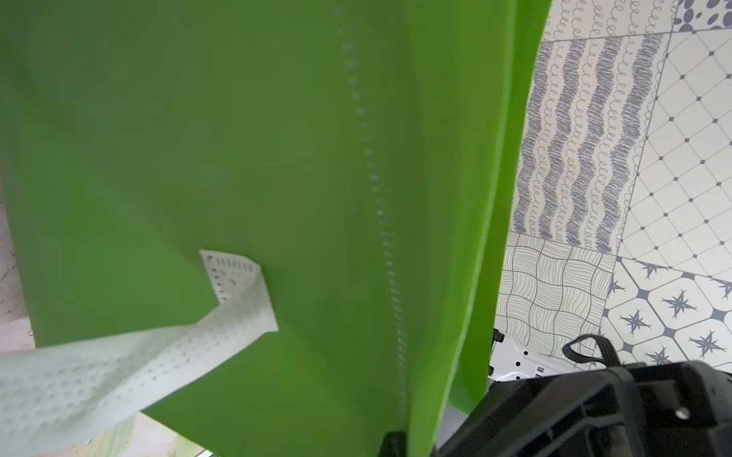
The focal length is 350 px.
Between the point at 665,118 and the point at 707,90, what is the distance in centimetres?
5.9

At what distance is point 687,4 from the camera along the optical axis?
492 millimetres

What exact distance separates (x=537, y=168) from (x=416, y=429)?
0.725m

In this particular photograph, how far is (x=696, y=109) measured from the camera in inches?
19.81

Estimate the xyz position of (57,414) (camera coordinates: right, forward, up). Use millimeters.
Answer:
(-69, 86, -40)

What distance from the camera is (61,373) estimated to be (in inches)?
3.48

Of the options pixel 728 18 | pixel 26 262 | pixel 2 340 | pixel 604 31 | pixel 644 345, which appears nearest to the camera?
pixel 26 262

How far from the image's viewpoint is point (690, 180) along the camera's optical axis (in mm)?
523

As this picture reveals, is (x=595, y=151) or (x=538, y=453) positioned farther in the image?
(x=595, y=151)

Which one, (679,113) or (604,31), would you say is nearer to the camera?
(679,113)

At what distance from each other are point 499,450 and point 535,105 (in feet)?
2.320

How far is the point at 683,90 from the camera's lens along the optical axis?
0.510 m

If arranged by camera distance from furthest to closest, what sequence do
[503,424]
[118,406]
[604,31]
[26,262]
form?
1. [604,31]
2. [26,262]
3. [503,424]
4. [118,406]

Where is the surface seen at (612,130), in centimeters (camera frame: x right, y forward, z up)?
(44.1, 58.8, 16.4)

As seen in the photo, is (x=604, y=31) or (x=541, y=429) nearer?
(x=541, y=429)

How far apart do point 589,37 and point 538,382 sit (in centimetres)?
67.5

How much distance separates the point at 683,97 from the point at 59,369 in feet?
2.453

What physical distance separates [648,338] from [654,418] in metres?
0.676

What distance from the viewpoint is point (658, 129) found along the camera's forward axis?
0.541 metres

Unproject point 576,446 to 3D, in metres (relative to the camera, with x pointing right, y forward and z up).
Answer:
(0.073, 0.109, -0.071)

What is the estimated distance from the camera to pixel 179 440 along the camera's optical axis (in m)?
0.327

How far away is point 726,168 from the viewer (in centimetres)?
48.9

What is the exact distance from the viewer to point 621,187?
1.950ft
